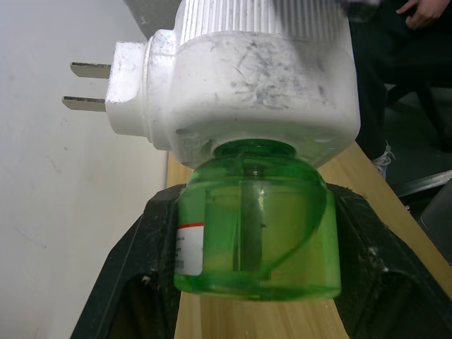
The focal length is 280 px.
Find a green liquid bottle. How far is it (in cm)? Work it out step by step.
Location: (253, 221)
Opposite edges: (256, 300), (262, 140)
Size in pixels = √((262 - 256)² + (300 - 140)²) = 160 px
Actual size ≈ 3.7 cm
Depth = focal length · actual size / size in pixels = 280 · 3.7 / 160 = 6.5 cm
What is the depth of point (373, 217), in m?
0.069
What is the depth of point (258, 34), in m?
0.062
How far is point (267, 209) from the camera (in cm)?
6.1
